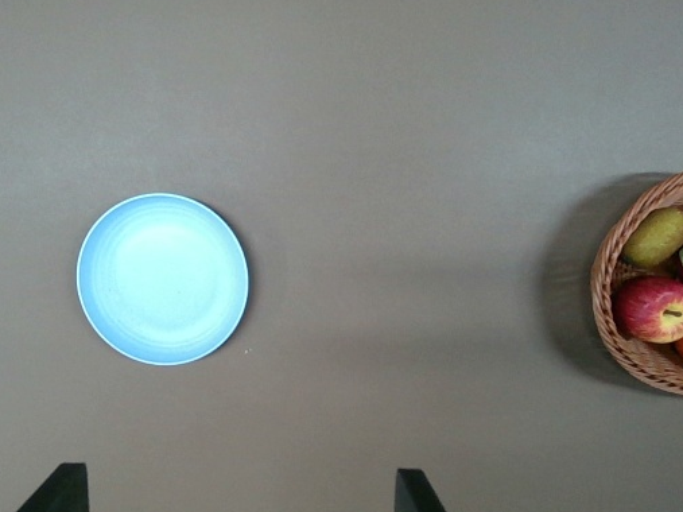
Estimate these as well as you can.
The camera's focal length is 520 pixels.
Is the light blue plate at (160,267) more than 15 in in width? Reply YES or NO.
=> NO
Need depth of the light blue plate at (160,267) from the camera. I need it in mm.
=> Somewhere near 616 mm.
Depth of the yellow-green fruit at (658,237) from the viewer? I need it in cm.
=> Around 53.2 cm.
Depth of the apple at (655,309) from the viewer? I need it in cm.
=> Somewhere near 53.7 cm.
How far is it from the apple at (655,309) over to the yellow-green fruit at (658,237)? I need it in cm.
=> Straight line: 7.4 cm.
